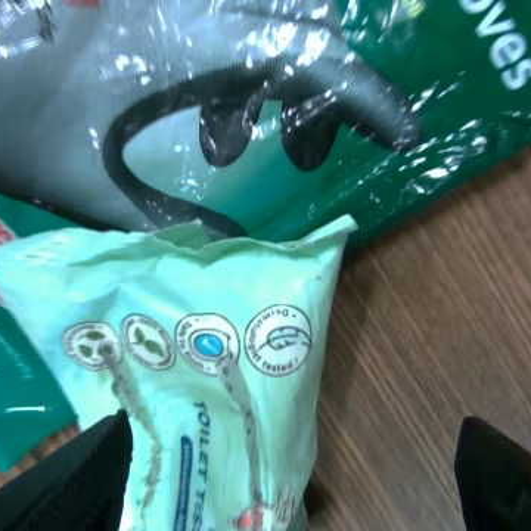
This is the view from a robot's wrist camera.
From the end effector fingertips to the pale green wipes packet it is 3.6 cm.
